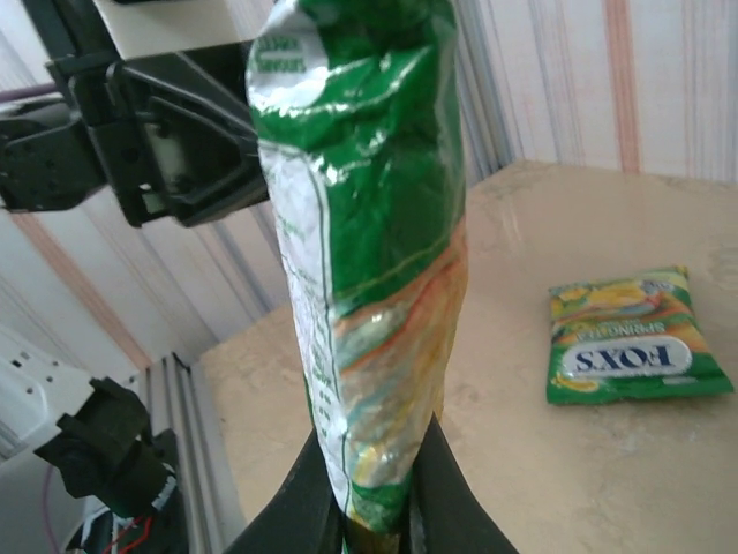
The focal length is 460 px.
Compute the depth of pixel x=318, y=241 in camera coordinates.
Options: 0.7 inches | 2.1 inches | 1.2 inches
2.1 inches
Along the camera's viewing axis, how much farther is pixel x=647, y=52 than pixel x=159, y=192?
Options: 15.7 inches | 10.6 inches
15.7 inches
Depth to pixel x=276, y=403, please.
Options: 6.2 inches | 22.3 inches | 11.7 inches
22.3 inches
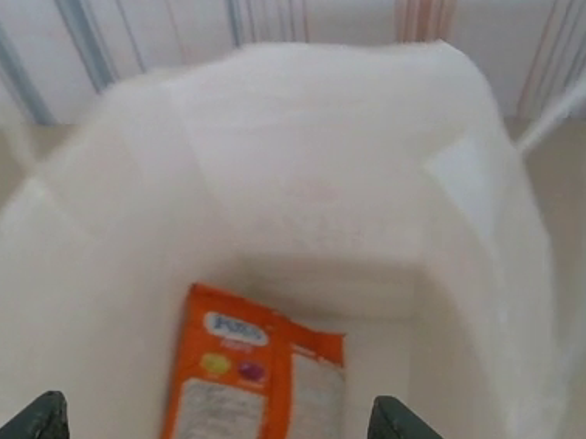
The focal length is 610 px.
Compute the depth of pixel x=194, y=211 in camera coordinates.
Options: 12.2 inches | 23.9 inches | 46.7 inches | 91.4 inches
12.2 inches
Along the camera's viewing axis, how much farther is pixel x=183, y=20 than pixel x=20, y=329?
Options: 10.4 inches | 6.7 inches
10.4 inches
Depth to pixel x=87, y=180, please.
Options: 40.8 inches | 19.6 inches | 4.6 inches | 9.5 inches
9.5 inches
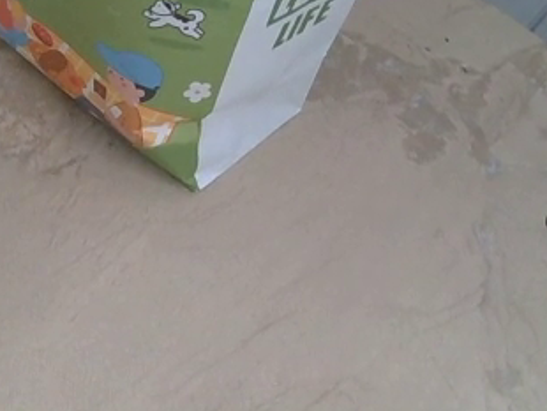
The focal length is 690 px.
Compute the depth of pixel x=339, y=327 in camera coordinates.
Options: 25.5 inches | 43.8 inches | 14.9 inches
14.9 inches
Along the camera's viewing axis, how much farther is pixel x=502, y=152 than pixel x=239, y=239?
Options: 9.9 inches | 5.0 inches | 2.5 inches | 19.9 inches
5.0 inches
Depth to pixel x=482, y=274, please.
Options: 17.3 inches | 36.7 inches
17.3 inches
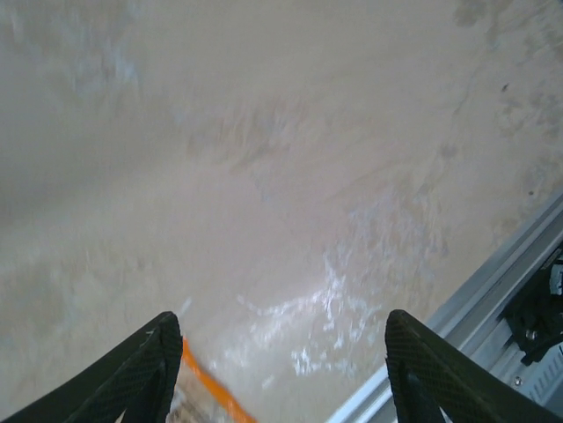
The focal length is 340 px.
Compute the depth of pixel x=370, y=26 in camera coordinates.
Options: 20.9 inches | 12.7 inches | 34.2 inches | 7.8 inches
12.7 inches
Depth to pixel x=272, y=159, please.
Options: 15.5 inches | 10.6 inches
10.6 inches
